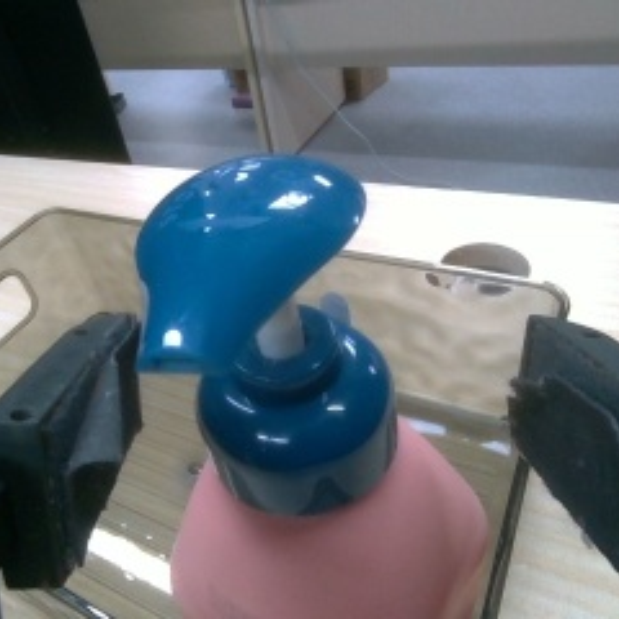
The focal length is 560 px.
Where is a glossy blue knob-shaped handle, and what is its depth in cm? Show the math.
Location: (254, 223)
Edges: (165, 197), (281, 304)
Span in the image = √((281 - 165)² + (304 - 197)²) = 158 px
True span ≈ 1.8 cm
Distance = focal length × true span / span in the image = 560 × 1.8 / 158 = 6.4 cm
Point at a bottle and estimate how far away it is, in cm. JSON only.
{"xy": [334, 530], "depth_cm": 10.5}
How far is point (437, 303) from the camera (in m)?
0.224
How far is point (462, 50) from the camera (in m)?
1.417
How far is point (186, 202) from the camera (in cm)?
6.1
